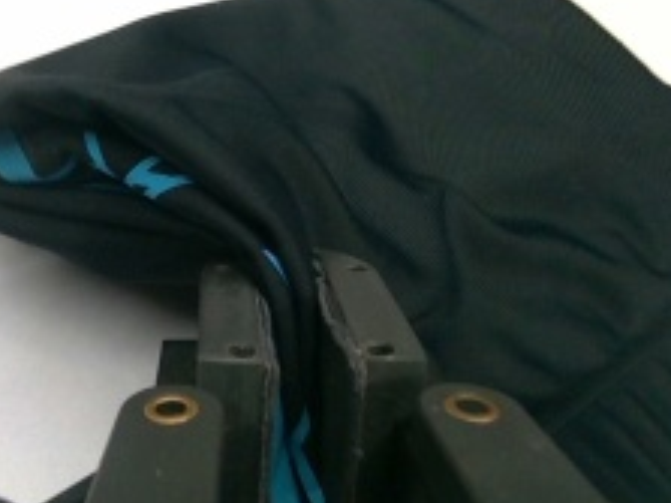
does the spot at pixel (25,344) sit closer to the lens than the black cloth at (482,164) does
yes
Camera distance of the spot at pixel (428,450), in millimeters? A rough figure will do. Tell me briefly.
Estimated at 70 mm.
From the camera, how far is the spot at pixel (52,25), in millimeters? A rough figure will do. Answer in a sentence.
The depth is 169 mm.
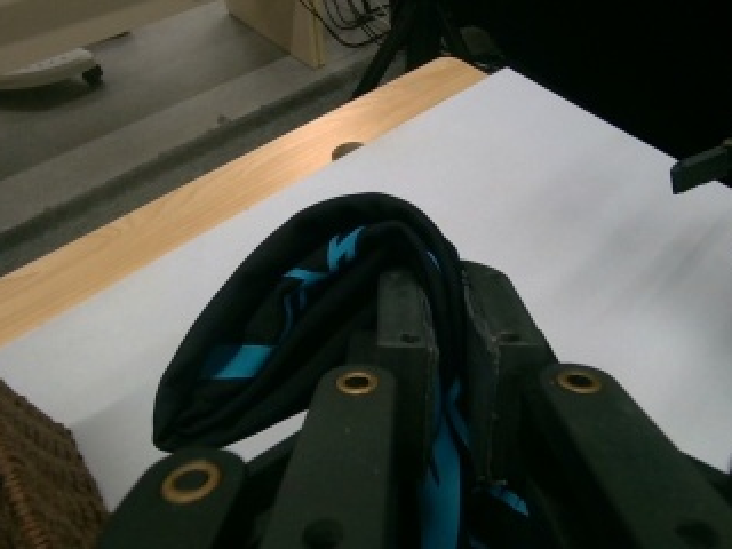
does the spot at pixel (463,179) sit closer to the lens than the cloth at (293,309) does
no
Camera distance of the spot at pixel (76,337), in millimeters? A rough figure will do. Tell me briefly.
Estimated at 413 mm.
From the camera, how far is the spot at pixel (280,289), in millimeters? A rough figure will do. Answer in a sentence.
The depth is 137 mm.
